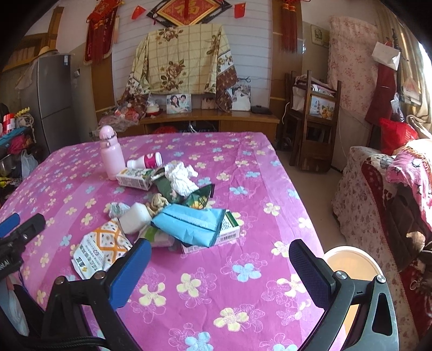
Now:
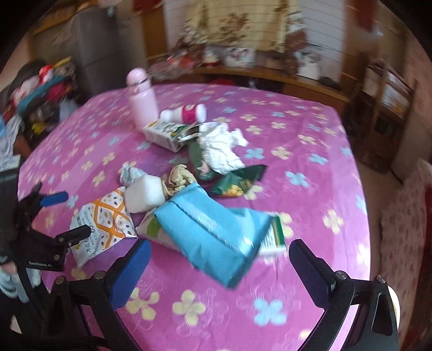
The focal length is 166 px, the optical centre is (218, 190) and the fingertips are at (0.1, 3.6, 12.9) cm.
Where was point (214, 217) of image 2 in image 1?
[190, 214]
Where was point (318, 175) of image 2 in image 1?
[254, 184]
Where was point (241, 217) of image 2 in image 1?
[205, 212]
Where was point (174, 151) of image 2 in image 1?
[146, 190]
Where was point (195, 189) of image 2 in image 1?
[173, 204]
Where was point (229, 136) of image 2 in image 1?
[186, 170]
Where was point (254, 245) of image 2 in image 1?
[217, 224]
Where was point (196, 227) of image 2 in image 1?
[181, 222]
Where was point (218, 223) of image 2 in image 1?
[193, 217]
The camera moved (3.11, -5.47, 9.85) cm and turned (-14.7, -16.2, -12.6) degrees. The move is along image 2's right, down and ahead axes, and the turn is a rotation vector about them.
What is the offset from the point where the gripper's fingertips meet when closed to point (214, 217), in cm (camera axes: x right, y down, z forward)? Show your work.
Match in image 1: (190, 214)
Lens distortion: small
Corrected for the turn = (190, 214) rotated by (14.7, 16.2, 12.6) degrees = (237, 170)
Parallax in y = 170 - 217 = -47 px
Pixels from centre = 170 - 190 = -20 px
Depth = (focal length * move down - pixels from centre * move ahead) / parallax = (166 * (-5.47) - (-20) * 9.85) / (-47) = (-908.02 - (-197)) / (-47) = -711.02 / (-47) = 15.1 cm
Right of the camera = (x - centre x) * depth / focal length = (214 - 218) * 15.1 / 166 = -0.4 cm
Down from the camera = (y - centre y) * depth / focal length = (217 - 190) * 15.1 / 166 = 2.5 cm
Offset = (right, down, depth) - fingertips = (-0.4, 2.5, 15.1) - (0.1, 3.6, 12.9) = (-0.5, -1.1, 2.2) cm
Between the fingers? no
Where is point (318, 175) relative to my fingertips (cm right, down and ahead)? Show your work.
Match in image 1: (254, 184)
Lens distortion: too large to triangulate
Estimated depth: about 26.3 cm
Right of the camera: about 18.2 cm
Down from the camera: about -2.8 cm
Offset = (right, down, depth) - fingertips = (18.2, -2.8, 26.3) - (0.1, 3.6, 12.9) = (18.1, -6.4, 13.4) cm
Between the fingers? no
